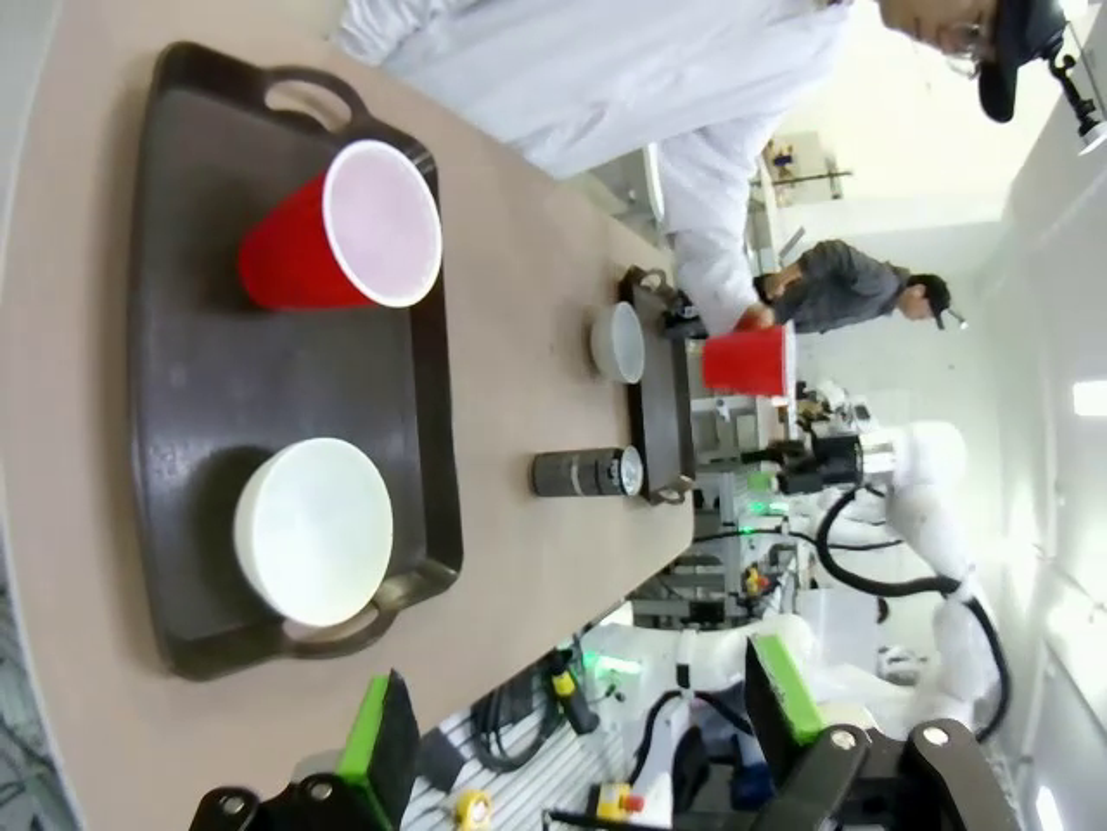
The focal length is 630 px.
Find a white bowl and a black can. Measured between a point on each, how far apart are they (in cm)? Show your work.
White bowl: pixel (313, 515), depth ≈ 37.3 cm
Black can: pixel (606, 471), depth ≈ 65.9 cm
Gap across the image ≈ 21.2 cm
Depth gap = 65.9 − 37.3 = 28.6 cm
Distance = √(gap across the image² + depth gap²) = √(21.2² + 28.6²) = 35.6 cm
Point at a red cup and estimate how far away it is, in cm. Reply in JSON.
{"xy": [351, 217], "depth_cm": 37.9}
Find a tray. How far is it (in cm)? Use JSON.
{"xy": [236, 381], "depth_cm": 37.9}
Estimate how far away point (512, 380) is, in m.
0.709
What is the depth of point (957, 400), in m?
4.183
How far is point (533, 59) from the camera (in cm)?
57.7
